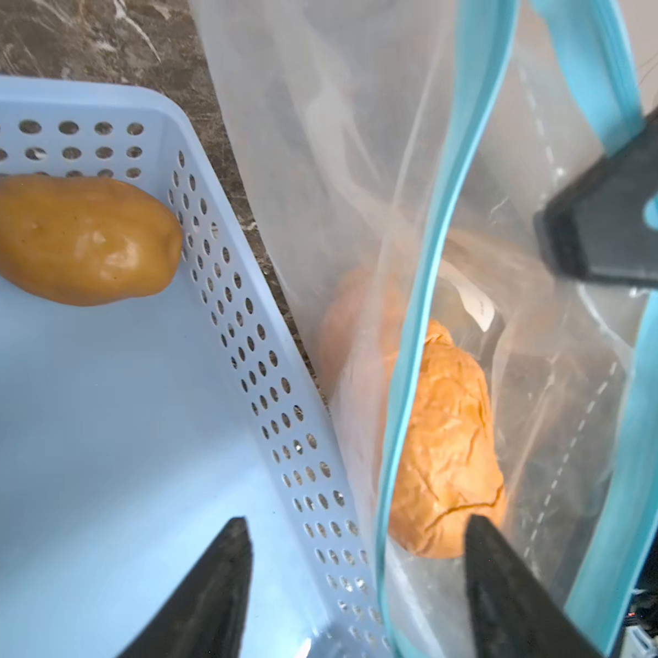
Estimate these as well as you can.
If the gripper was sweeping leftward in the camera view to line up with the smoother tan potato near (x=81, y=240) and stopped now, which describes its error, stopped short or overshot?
stopped short
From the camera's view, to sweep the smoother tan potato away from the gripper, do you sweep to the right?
no
